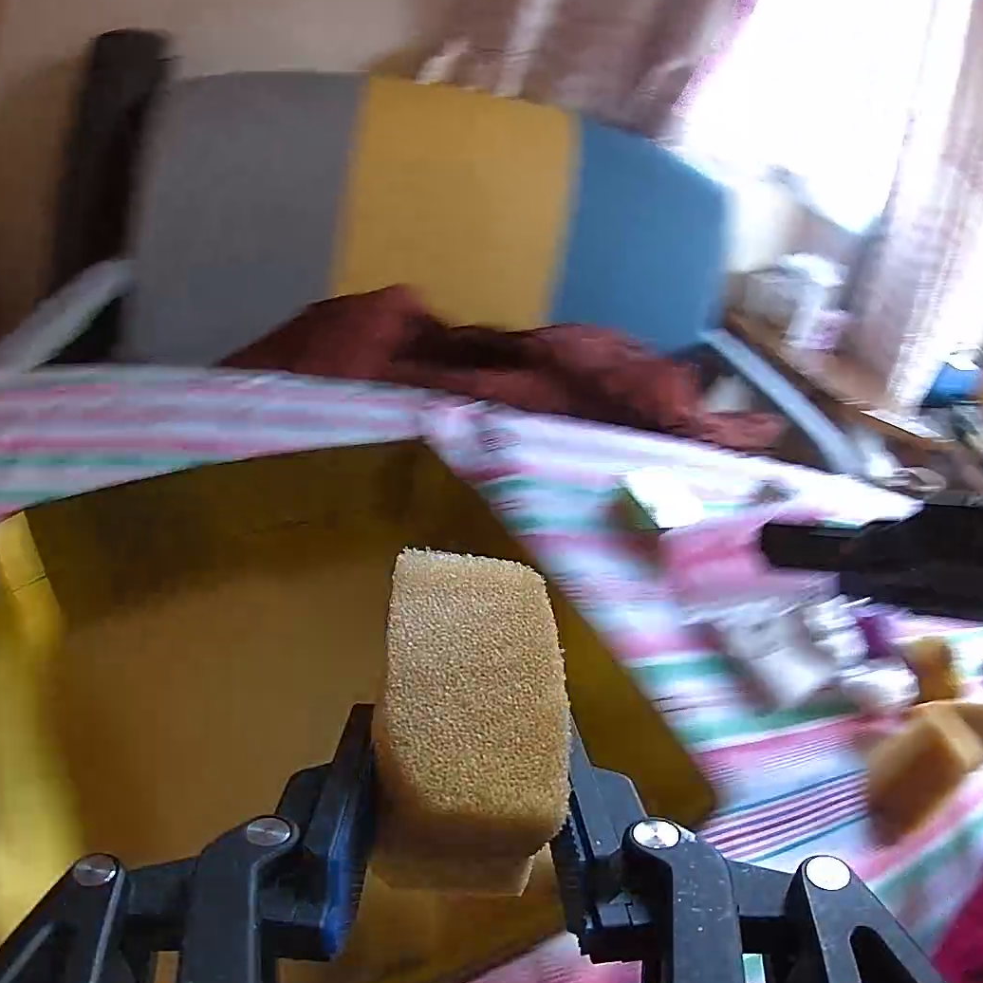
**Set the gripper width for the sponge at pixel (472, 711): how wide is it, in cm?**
Close to 3.3 centimeters.

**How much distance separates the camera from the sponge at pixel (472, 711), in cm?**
That's 9.6 centimeters.

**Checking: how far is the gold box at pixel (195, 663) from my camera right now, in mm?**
About 268 millimeters.

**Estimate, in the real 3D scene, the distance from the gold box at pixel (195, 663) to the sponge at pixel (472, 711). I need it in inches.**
Estimated: 8.6 inches.

